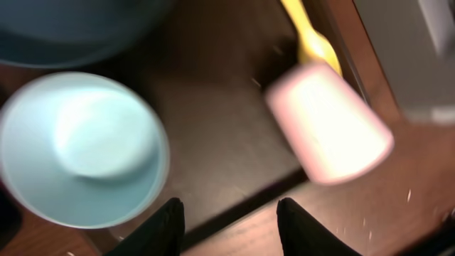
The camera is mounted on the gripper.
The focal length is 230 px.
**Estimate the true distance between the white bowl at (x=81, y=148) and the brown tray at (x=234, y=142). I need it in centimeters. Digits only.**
14.0

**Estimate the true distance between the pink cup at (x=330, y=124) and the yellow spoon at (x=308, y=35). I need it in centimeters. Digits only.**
9.0

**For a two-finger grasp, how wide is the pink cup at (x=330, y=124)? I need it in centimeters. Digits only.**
6.8

